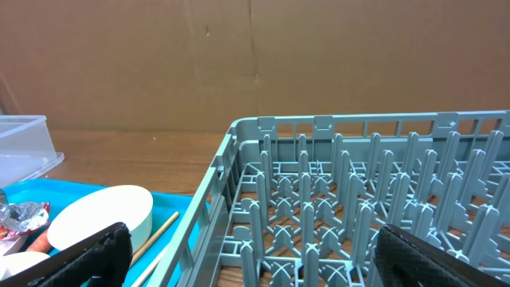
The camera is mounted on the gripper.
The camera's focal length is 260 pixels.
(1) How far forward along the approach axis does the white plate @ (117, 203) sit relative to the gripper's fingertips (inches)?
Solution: about 8.3 in
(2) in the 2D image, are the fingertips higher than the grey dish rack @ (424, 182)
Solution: no
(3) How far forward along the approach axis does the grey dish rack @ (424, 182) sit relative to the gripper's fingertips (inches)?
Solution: about 8.4 in
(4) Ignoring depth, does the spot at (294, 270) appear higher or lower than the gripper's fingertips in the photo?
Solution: lower
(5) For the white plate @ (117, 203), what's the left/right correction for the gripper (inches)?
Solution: left by 7.3 in
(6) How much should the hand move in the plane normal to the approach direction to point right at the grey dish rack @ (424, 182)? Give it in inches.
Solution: right by 8.8 in; down by 4.6 in
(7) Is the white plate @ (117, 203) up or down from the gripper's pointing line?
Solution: down
